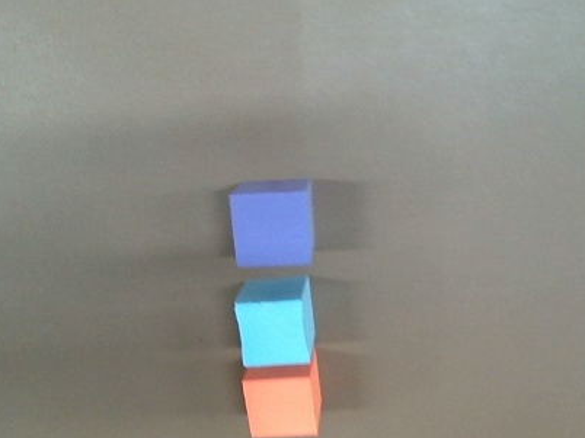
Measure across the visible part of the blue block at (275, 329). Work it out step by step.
Real span ~ 8.1 cm
Endpoints: (271, 278), (278, 365)
Span in the image = sqrt((278 - 271)**2 + (365 - 278)**2) = 87 px
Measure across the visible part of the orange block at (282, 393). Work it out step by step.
Real span ~ 6.6 cm
Endpoints: (279, 366), (287, 437)
Span in the image = sqrt((287 - 279)**2 + (437 - 366)**2) = 71 px
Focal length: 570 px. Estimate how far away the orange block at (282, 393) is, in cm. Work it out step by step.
Distance = focal length * real span / span in the image = 570 * 6.6 / 71 = 53.0 cm
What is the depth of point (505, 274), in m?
0.51
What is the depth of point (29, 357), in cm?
57.3
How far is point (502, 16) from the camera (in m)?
0.43
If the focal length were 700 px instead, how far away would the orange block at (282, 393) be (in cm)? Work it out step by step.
Distance = focal length * real span / span in the image = 700 * 6.6 / 71 = 65.1 cm
